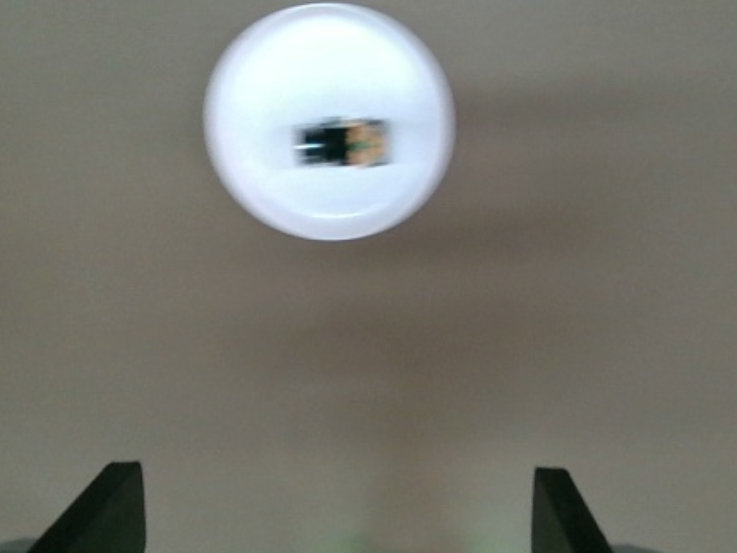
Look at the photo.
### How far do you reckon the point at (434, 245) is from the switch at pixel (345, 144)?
12.0 centimeters

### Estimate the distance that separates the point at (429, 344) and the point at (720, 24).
34.6 centimeters

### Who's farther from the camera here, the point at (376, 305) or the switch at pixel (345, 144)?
the point at (376, 305)

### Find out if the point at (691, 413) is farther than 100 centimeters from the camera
no

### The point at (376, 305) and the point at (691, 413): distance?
30.6 centimeters

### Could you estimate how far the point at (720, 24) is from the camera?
47.5 centimeters

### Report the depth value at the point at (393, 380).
61.1 centimeters

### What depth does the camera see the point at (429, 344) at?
59.4 centimeters

